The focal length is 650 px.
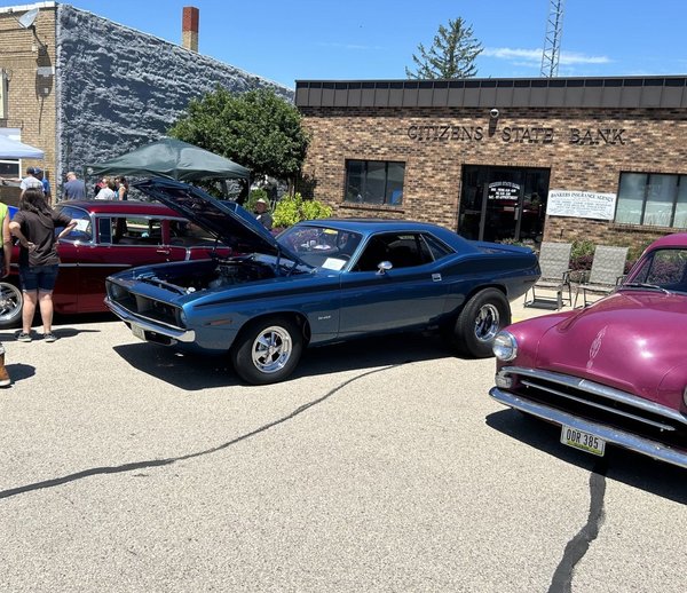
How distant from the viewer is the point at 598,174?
15.4 meters

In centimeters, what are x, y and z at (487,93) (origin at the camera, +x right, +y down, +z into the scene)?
(361, -511, 1638)

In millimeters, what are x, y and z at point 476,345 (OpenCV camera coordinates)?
(1503, 548, 7340)

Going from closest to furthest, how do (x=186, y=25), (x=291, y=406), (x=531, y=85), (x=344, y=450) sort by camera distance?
(x=344, y=450), (x=291, y=406), (x=531, y=85), (x=186, y=25)

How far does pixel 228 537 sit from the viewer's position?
132 inches

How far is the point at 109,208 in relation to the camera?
27.4 ft

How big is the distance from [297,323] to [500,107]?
12.2 meters

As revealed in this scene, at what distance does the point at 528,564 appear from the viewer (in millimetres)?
3238

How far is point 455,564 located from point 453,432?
1877mm

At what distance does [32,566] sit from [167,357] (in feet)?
12.4

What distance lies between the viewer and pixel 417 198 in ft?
57.7

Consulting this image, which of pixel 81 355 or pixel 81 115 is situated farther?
pixel 81 115

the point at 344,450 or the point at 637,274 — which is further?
the point at 637,274

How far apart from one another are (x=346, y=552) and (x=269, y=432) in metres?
1.68

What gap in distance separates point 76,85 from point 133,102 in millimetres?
1961

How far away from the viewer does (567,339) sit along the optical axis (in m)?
4.59

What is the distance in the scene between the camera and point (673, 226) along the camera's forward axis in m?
15.0

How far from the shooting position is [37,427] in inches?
185

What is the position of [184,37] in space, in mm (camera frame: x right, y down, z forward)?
(-5927, -9693, 24344)

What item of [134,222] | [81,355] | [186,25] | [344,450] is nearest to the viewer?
[344,450]

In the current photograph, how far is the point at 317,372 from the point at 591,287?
6371 mm

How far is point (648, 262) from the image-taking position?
5.66 meters
